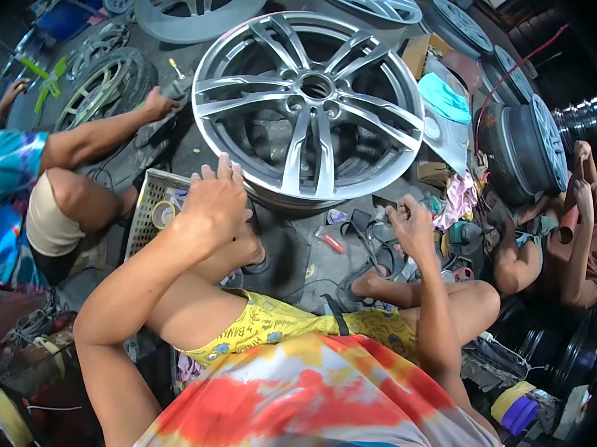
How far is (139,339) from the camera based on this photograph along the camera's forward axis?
0.385 metres

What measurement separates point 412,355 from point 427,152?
26.00 inches

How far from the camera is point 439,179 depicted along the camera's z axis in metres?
0.714

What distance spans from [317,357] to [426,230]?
28.6cm

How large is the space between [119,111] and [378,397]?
95.1cm

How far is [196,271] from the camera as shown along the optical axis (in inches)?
14.19

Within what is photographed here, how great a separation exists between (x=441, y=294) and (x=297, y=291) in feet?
1.632

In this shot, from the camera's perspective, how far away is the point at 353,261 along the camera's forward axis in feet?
2.528

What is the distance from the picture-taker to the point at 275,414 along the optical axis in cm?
16.0

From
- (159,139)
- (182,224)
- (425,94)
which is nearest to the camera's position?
(182,224)

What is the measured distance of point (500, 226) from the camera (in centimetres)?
77.8

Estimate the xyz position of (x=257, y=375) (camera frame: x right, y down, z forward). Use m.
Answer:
(-0.049, 0.189, 0.236)

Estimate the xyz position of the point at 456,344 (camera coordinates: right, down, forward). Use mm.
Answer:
(288, 211, 294)

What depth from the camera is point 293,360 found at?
0.876 ft

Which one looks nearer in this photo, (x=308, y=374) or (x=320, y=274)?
(x=308, y=374)

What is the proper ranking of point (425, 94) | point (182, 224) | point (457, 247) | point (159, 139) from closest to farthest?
point (182, 224) < point (425, 94) < point (159, 139) < point (457, 247)

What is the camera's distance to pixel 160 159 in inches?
28.38

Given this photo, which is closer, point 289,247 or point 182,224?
point 182,224

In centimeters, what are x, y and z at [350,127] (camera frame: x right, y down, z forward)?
(18.9, -34.5, 76.3)

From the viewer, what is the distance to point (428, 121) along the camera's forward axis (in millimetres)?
616

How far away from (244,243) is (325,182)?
0.978 ft

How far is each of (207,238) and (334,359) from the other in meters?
0.228
